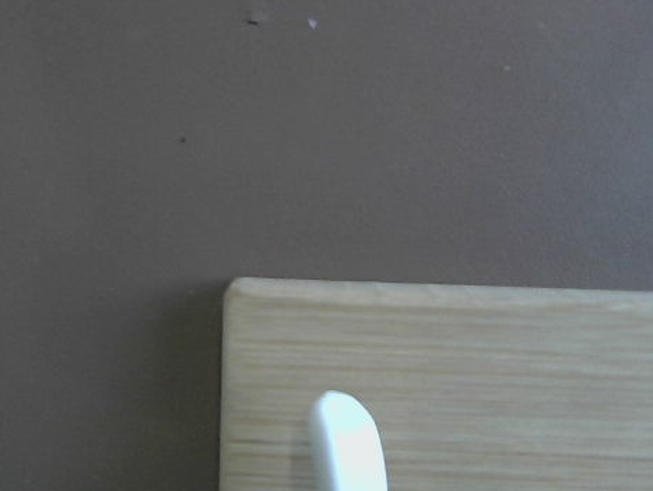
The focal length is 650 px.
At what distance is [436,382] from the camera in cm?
17.3

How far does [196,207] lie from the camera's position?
18.4 centimetres

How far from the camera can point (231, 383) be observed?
0.17 metres

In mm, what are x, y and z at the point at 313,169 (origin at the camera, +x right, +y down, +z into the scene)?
(-4, -22, 184)

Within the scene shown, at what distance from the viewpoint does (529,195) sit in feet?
0.61

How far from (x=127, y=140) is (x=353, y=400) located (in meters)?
0.10

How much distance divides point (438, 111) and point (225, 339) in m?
0.09

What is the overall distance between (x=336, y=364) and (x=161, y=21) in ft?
0.35

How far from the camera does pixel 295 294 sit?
0.561ft

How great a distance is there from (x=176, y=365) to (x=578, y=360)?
110 millimetres

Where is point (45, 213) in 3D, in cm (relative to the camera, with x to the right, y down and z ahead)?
(-8.1, -0.9, 18.3)

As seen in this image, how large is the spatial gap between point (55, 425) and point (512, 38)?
173 millimetres

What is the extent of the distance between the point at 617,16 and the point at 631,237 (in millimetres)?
62

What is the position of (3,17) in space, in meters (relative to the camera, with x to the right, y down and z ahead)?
(-0.092, -0.065, 0.177)

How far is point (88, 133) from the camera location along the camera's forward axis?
0.594ft

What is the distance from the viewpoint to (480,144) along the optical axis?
0.18 metres

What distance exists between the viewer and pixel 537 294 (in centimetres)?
17.5

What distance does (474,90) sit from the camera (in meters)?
0.18
